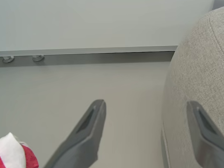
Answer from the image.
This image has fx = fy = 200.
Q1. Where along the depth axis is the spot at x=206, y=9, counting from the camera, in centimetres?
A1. Its depth is about 52.3 cm.

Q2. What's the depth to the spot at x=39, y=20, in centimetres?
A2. That's 58.2 cm.

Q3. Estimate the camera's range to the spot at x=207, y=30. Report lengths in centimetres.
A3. Around 24.4 cm.

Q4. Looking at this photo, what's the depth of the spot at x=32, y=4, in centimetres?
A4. About 55.0 cm.

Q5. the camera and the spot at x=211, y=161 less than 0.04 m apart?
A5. nope

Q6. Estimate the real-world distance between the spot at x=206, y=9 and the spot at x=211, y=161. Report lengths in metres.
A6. It comes to 0.551 m.

